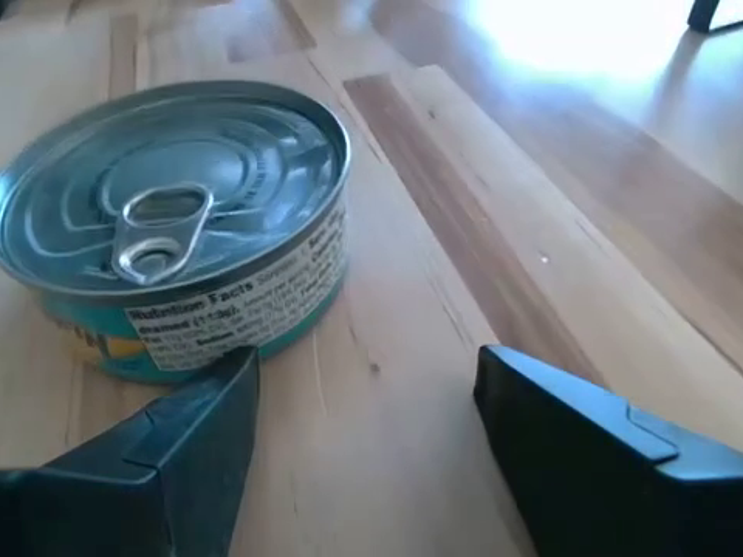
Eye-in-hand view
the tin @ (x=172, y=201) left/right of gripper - left
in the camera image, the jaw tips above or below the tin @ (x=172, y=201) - below
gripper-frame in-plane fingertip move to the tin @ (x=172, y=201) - left 4.5 cm / up 3.3 cm
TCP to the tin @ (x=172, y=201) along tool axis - 1.3 cm
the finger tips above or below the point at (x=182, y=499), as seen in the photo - above
